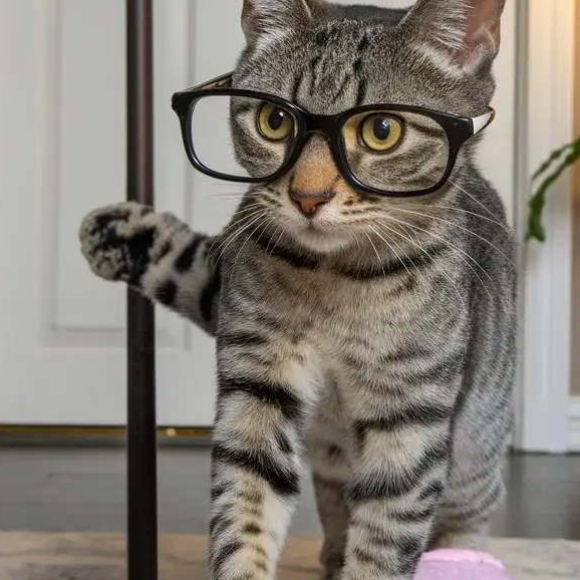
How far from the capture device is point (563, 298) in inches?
117

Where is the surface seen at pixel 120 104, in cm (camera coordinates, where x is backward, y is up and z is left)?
(-298, 41, 37)

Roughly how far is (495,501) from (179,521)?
663 mm

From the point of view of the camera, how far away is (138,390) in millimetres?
1326

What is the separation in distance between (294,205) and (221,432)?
0.25 m

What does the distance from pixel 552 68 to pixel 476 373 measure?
5.48ft

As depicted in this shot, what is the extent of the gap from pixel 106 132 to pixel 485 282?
1.71 m

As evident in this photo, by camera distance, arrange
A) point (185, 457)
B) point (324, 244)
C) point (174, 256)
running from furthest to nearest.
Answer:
point (185, 457) → point (174, 256) → point (324, 244)

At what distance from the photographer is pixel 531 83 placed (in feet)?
9.64

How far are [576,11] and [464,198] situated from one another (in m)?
1.81

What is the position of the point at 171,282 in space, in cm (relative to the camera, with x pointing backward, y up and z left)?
(-134, 1, 12)

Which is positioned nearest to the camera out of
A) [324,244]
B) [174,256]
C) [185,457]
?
[324,244]

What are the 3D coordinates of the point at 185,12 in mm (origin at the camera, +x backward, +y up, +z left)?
(-2987, 616, 233)

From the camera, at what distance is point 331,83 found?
3.77 ft

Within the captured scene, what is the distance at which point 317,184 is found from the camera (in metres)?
1.08

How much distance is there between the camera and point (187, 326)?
2.97 meters

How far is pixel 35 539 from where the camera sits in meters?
1.89

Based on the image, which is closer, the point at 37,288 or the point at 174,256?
the point at 174,256

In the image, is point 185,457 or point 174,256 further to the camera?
point 185,457

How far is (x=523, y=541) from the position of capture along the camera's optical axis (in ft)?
6.39

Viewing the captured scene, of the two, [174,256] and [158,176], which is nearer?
[174,256]

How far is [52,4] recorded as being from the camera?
3.01 metres

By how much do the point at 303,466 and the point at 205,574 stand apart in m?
0.47
